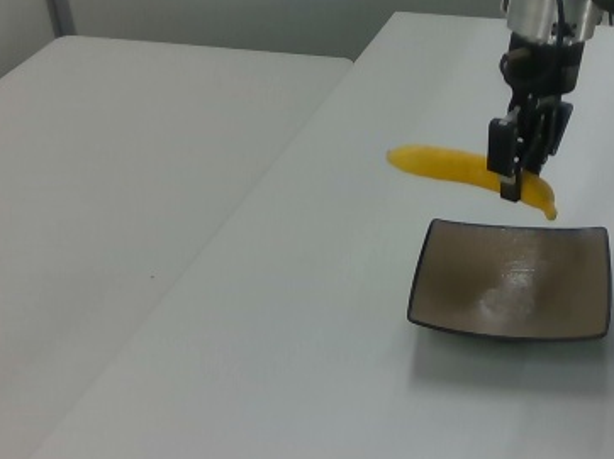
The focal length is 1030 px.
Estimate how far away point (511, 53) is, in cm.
105.3
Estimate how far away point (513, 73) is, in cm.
105.3
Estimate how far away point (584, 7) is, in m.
1.00
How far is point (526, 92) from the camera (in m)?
1.05
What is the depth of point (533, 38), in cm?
103.0
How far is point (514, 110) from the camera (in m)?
1.06
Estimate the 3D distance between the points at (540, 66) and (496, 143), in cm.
8.7
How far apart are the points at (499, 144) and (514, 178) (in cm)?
5.2
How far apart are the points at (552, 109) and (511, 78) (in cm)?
6.2
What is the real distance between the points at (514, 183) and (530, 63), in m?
0.13
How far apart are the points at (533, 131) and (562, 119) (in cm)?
7.1
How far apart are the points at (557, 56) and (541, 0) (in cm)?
5.9
